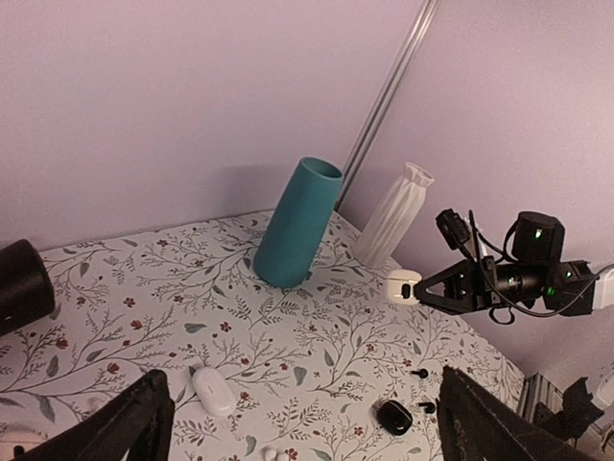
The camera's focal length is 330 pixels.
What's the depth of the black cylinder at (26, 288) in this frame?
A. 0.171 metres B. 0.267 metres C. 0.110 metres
B
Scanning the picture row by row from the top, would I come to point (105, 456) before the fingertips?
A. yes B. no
B
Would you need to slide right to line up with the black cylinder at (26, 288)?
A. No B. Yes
A
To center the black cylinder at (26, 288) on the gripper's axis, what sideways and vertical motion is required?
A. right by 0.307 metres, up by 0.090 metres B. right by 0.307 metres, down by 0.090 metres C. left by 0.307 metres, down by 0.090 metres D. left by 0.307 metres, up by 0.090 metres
C
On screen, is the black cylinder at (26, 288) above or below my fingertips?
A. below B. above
B
